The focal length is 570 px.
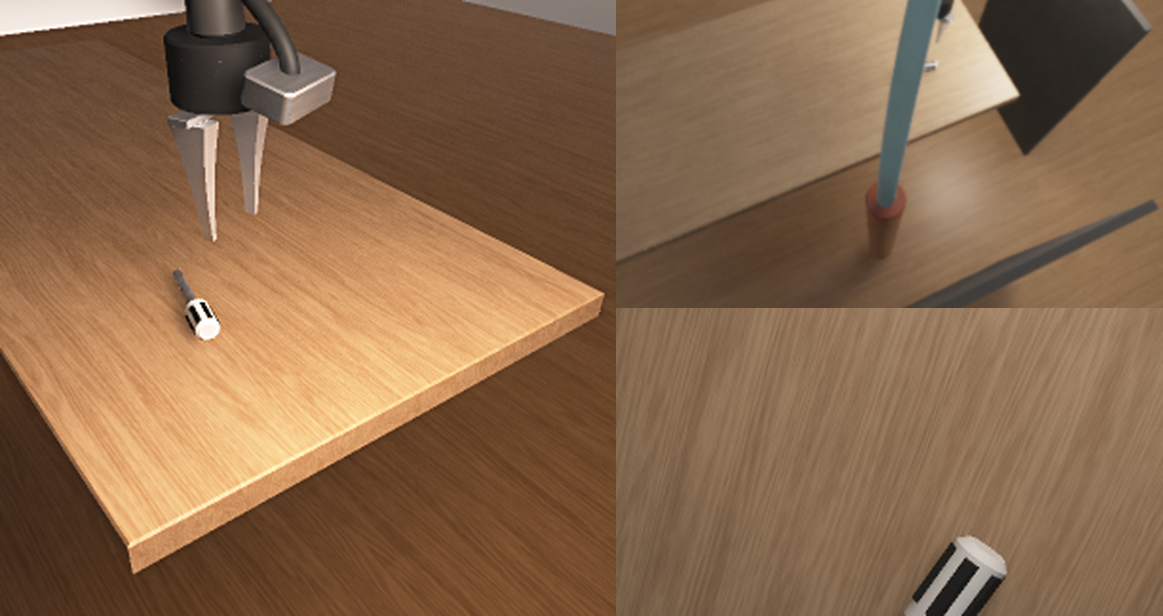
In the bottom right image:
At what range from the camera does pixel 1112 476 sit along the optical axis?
8.49 inches

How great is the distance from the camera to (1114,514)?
218 mm

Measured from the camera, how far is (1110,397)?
0.212m

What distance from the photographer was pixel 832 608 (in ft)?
0.741

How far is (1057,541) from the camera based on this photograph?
0.720 ft

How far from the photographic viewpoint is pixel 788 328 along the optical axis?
21.1 cm

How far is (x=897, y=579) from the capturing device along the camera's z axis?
0.733 ft

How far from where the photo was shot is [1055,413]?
0.213 meters

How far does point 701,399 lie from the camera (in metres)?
0.216
